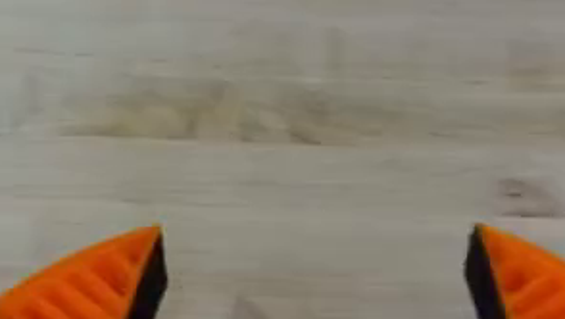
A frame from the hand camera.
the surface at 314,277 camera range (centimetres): 43.5
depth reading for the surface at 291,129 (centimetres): 47.6
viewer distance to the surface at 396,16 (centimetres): 51.0
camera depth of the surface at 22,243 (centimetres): 44.7
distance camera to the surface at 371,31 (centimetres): 50.5
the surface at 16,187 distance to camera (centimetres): 46.3
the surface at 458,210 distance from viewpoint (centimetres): 45.0
